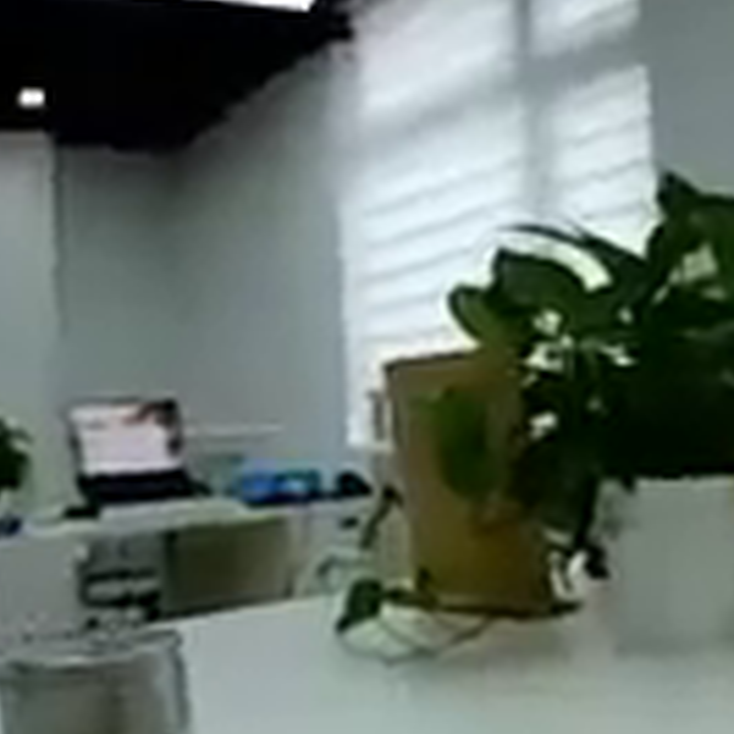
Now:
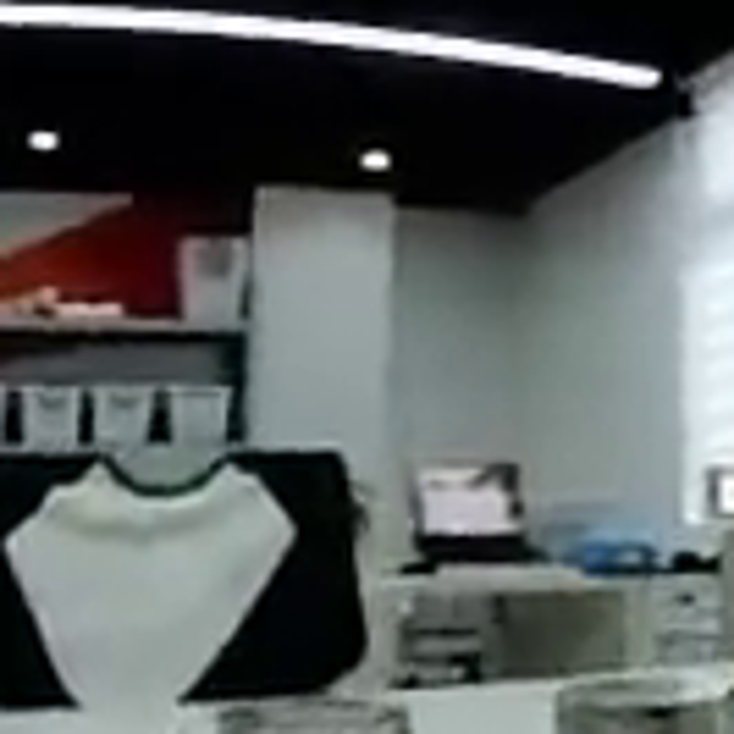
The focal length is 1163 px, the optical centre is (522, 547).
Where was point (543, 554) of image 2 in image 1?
[205, 488]
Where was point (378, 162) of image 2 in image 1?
[34, 100]
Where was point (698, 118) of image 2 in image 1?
[354, 40]
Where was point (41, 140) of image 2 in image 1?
out of view
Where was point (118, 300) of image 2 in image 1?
out of view
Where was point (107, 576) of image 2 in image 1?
out of view
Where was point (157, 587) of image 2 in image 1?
out of view
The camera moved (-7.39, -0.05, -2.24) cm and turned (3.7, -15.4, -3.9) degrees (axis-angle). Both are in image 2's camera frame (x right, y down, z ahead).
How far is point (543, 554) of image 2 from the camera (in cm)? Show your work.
Same point in image 1: (205, 488)
Lens distortion: too large to triangulate
Depth by eye ≈ 362.1 cm
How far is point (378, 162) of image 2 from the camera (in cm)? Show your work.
Same point in image 1: (34, 100)
Lens distortion: too large to triangulate
Depth by eye ≈ 537.0 cm
